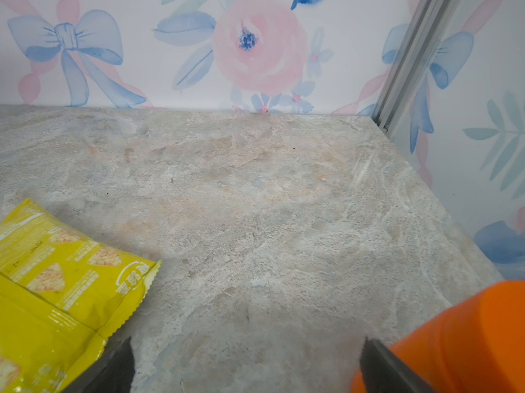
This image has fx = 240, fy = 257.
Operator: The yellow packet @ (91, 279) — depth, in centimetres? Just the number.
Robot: 15.8
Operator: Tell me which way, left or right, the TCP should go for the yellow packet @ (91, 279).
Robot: left
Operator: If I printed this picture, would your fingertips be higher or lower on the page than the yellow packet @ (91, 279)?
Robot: lower
